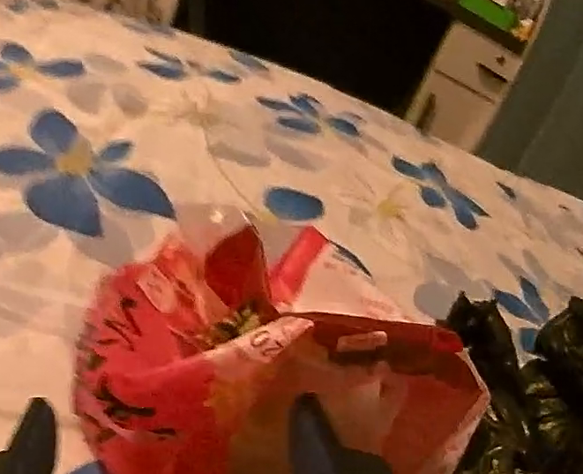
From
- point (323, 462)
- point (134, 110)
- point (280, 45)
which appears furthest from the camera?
point (280, 45)

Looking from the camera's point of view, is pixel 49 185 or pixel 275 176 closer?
pixel 49 185

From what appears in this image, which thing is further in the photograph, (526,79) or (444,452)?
(526,79)

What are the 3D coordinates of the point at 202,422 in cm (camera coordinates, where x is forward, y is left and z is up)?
(10.9, 1.8, -3.9)

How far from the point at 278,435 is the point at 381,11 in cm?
141.3

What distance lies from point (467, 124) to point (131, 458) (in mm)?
1424

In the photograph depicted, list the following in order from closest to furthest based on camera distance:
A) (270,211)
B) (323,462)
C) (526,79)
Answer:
(323,462) → (270,211) → (526,79)

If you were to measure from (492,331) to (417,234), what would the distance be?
0.176 meters

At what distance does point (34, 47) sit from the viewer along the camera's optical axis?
373 mm

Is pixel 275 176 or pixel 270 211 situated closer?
pixel 270 211

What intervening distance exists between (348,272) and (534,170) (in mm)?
1083

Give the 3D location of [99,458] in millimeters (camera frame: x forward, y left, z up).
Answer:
(139, 54, -64)

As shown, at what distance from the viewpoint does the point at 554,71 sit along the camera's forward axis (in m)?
1.128

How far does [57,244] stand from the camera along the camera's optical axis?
20.9 centimetres

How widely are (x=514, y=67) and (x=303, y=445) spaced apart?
4.695 feet

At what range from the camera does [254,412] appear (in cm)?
11.2

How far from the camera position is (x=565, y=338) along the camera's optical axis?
0.206 metres

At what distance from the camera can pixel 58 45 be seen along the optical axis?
39.2 cm

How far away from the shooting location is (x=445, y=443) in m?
0.134

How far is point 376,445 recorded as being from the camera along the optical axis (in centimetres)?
12.7

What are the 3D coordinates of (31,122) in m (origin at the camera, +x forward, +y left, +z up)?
(0.279, 0.146, 0.069)

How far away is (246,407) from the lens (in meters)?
0.110

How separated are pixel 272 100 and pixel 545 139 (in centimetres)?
88.7
